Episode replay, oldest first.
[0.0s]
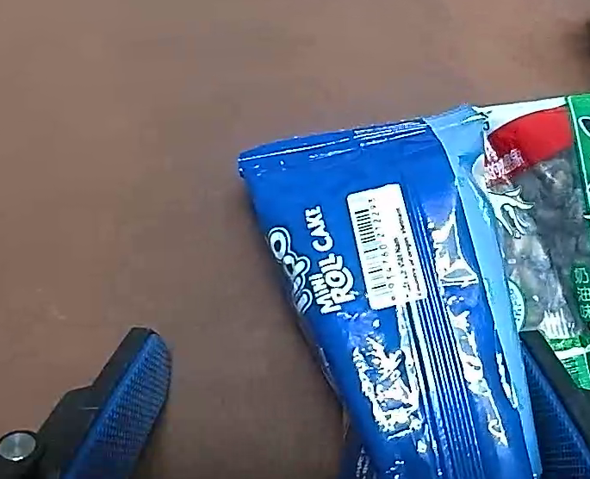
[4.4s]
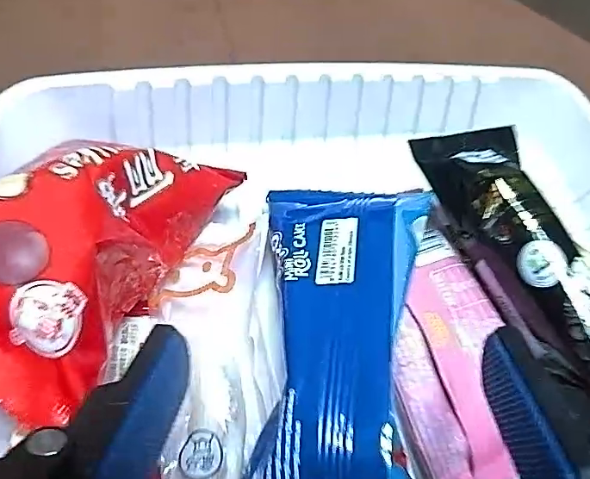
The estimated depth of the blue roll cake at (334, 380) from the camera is 153 millimetres.
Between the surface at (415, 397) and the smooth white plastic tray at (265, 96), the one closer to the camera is the surface at (415, 397).
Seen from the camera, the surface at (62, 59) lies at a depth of 250 millimetres.
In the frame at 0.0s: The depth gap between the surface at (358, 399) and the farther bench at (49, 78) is 99 millimetres.
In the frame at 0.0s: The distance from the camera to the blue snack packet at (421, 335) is 102 millimetres.
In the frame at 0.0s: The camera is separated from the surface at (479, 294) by 103 millimetres.
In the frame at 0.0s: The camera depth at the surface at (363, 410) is 101 millimetres.
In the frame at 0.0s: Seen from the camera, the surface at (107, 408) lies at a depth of 92 millimetres.
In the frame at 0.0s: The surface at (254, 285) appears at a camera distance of 161 millimetres.
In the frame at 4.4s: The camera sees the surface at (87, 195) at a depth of 164 millimetres.
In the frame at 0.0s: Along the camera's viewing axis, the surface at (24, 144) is 186 millimetres out.
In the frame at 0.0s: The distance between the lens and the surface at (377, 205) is 115 millimetres.
